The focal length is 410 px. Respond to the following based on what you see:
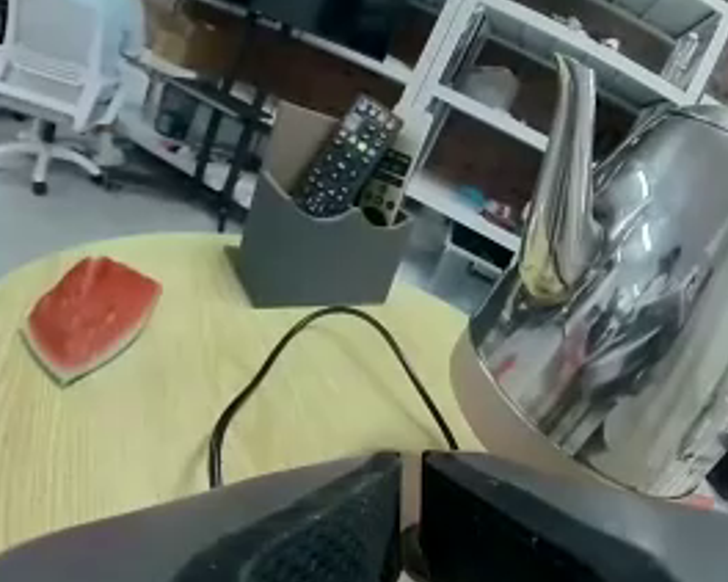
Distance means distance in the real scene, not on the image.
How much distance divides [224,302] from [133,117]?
2549 mm

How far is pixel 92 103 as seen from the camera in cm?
153.2

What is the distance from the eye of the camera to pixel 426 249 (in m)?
2.30

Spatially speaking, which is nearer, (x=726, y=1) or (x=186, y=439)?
(x=186, y=439)

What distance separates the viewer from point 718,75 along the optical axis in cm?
159.1

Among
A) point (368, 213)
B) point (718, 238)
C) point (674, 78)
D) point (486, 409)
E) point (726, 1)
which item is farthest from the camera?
point (726, 1)

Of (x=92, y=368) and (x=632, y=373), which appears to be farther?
(x=92, y=368)

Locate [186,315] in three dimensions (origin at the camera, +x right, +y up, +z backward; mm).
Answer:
(-138, -20, -317)

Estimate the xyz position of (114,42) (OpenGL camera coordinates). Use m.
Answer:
(-1.117, 1.051, -1.517)

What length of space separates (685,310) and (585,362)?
0.05 meters

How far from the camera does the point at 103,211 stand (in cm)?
170.0

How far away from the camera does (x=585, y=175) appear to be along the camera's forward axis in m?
0.15

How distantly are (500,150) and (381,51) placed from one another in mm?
1042

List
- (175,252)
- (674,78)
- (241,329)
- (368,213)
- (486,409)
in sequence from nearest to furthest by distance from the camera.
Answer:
(486,409), (241,329), (175,252), (368,213), (674,78)

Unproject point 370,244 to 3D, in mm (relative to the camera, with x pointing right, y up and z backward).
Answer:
(6, 46, -405)

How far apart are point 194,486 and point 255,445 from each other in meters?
0.05

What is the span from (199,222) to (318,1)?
1.15 meters

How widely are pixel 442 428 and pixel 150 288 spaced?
0.23 metres

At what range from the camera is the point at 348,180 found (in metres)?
0.37

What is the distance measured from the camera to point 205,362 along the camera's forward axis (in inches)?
11.29

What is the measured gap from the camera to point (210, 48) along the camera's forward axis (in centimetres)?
195.0

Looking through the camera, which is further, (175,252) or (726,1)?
(726,1)

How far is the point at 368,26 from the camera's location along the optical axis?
1299mm
